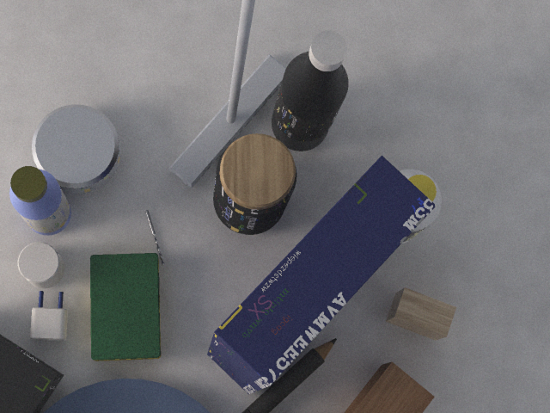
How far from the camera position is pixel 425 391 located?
1014mm

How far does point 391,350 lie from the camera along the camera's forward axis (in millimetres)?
1076

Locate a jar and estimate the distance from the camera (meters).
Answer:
[253, 183], 0.957 meters

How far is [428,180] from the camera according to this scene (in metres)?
0.979

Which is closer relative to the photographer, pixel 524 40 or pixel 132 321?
pixel 132 321

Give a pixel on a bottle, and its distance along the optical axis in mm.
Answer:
[311, 93], 948 mm

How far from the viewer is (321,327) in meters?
0.791

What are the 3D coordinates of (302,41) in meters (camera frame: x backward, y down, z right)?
(-1.131, -0.173, 0.028)

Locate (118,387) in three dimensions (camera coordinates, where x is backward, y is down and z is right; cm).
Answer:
(-103.0, 17.3, -15.0)

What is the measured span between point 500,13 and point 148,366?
0.527 meters

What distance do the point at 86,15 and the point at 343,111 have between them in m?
0.285

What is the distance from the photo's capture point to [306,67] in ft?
3.033

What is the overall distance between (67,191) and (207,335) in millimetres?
200

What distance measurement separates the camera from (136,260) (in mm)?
1047

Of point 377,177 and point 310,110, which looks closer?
point 377,177

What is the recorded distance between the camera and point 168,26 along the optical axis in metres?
1.123

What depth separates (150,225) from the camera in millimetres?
1077

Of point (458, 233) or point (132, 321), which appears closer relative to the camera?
point (132, 321)

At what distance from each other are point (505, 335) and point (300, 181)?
0.260m
